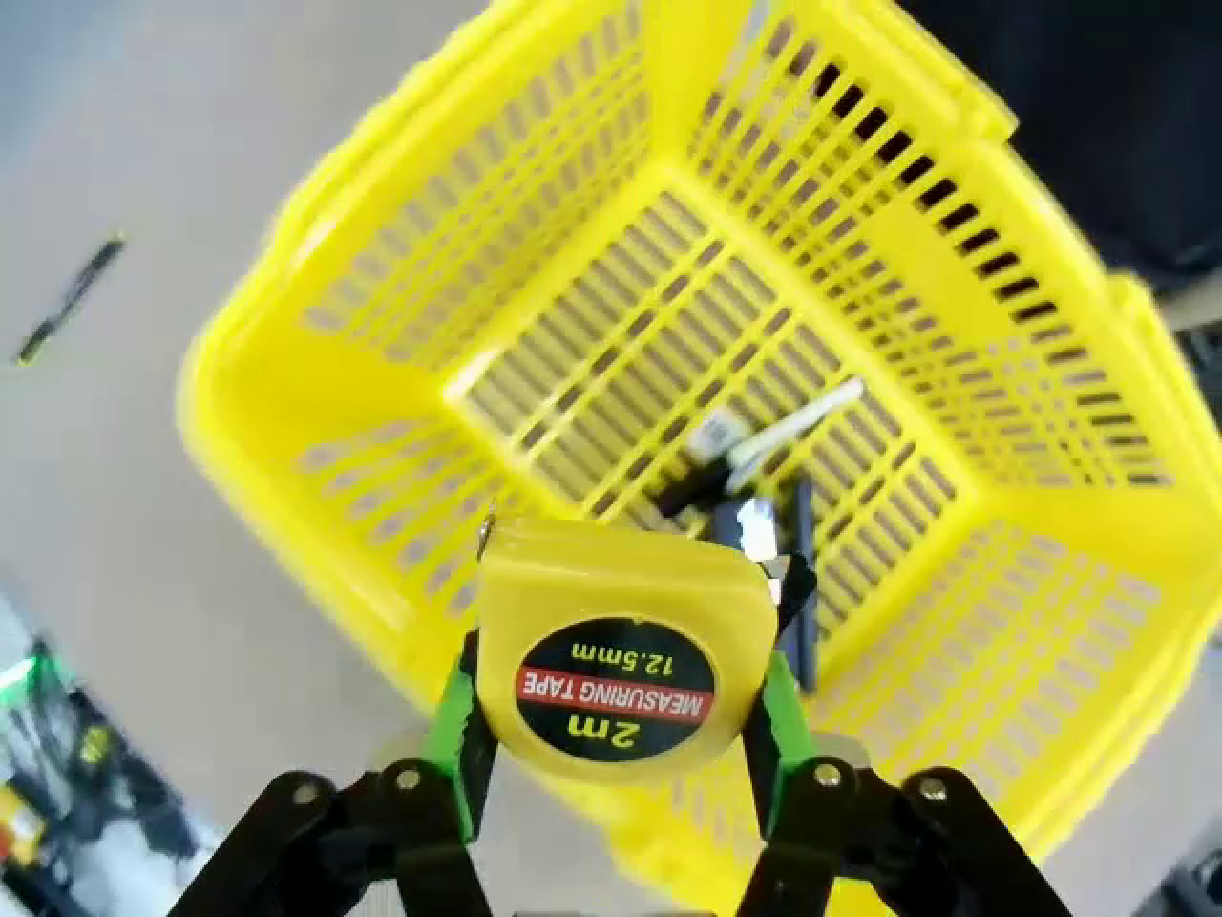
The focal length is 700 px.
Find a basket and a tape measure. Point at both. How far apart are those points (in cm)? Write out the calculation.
Basket: at (621, 220), depth ≈ 36.7 cm
Tape measure: at (625, 640), depth ≈ 11.5 cm
Offset in the image plane ≈ 16.9 cm
Depth offset = 36.7 - 11.5 = 25.2 cm
Total distance = √(offset in the image plane² + depth offset²) = √(16.9² + 25.2²) = 30.3 cm
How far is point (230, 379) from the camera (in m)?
0.198
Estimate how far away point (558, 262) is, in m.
0.366
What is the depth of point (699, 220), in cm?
36.8
